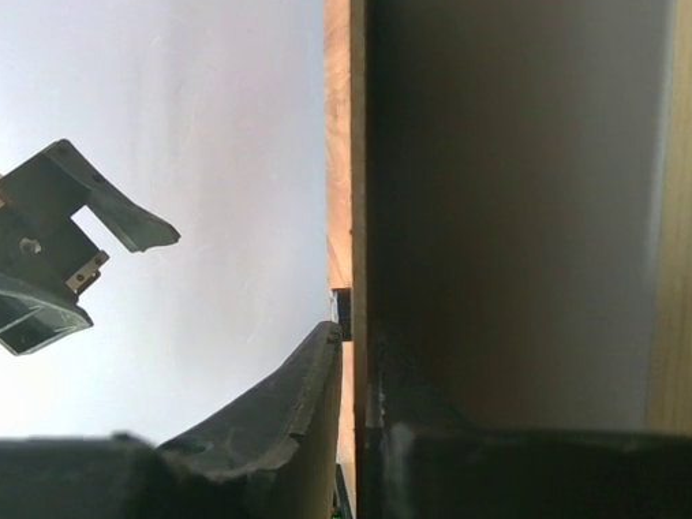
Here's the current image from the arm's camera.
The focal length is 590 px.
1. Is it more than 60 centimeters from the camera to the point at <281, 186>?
Yes
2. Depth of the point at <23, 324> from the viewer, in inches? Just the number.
15.8
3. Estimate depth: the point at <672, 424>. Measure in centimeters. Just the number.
9.2
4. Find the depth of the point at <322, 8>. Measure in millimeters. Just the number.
790
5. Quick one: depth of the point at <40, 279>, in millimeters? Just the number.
433
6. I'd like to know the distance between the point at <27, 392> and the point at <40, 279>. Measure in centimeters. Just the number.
55.6
